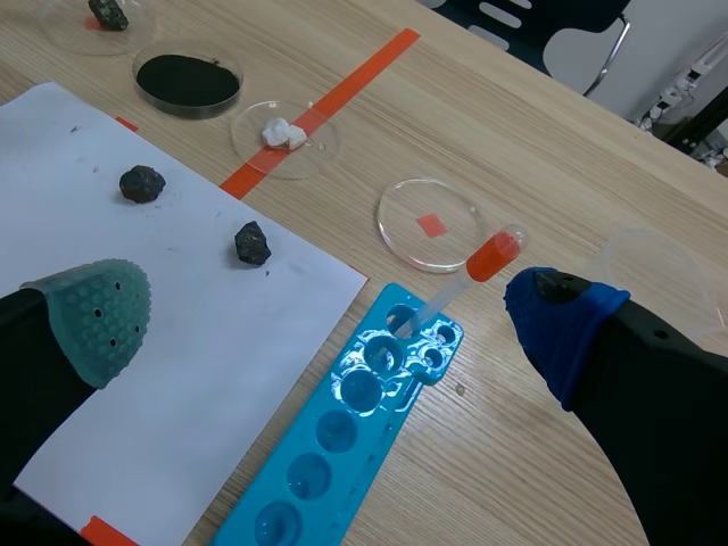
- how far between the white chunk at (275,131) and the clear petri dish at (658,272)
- around 369 mm
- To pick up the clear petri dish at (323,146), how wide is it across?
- around 91 mm
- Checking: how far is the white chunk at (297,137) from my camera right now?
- around 371 mm
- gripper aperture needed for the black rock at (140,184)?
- around 27 mm
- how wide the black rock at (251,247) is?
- around 21 mm
